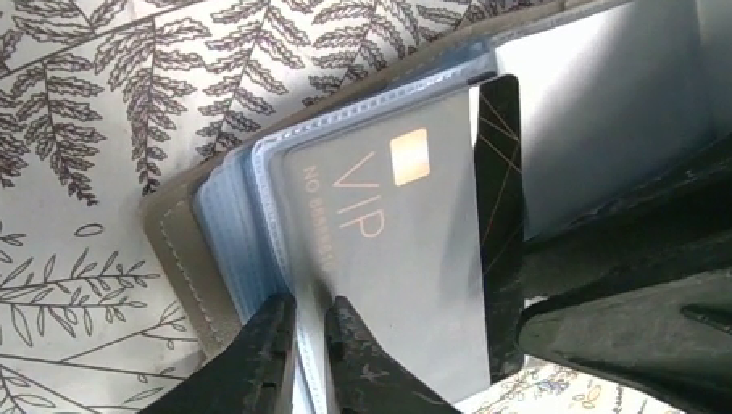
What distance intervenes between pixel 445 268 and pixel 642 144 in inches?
2.38

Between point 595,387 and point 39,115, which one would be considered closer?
point 39,115

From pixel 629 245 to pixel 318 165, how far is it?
3.21 inches

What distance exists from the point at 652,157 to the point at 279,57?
10.3cm

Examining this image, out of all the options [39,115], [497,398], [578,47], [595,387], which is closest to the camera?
[39,115]

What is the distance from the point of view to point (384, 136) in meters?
0.139

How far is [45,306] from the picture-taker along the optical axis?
12.4 cm

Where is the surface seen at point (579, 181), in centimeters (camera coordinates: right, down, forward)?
(5.1, -0.6, 17.3)

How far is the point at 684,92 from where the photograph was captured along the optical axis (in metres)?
0.176

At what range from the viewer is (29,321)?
12.3 cm

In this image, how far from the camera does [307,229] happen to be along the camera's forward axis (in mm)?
140

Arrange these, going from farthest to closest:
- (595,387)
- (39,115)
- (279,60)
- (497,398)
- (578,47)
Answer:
(595,387) > (497,398) > (578,47) > (279,60) > (39,115)

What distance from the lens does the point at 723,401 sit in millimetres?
156

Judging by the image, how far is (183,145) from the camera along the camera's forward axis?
0.417ft

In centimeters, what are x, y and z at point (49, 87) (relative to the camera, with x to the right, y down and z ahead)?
(-5.1, -1.9, 10.9)

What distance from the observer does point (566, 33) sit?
15.4cm

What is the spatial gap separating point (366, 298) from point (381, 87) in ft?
0.152

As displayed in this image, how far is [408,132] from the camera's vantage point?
0.142m

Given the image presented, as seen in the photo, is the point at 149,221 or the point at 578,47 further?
the point at 578,47

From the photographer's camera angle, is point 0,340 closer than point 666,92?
Yes

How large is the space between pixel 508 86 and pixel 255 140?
0.184ft

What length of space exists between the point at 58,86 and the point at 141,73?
0.54 inches

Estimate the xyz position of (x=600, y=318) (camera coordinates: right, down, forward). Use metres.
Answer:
(0.049, 0.023, 0.148)
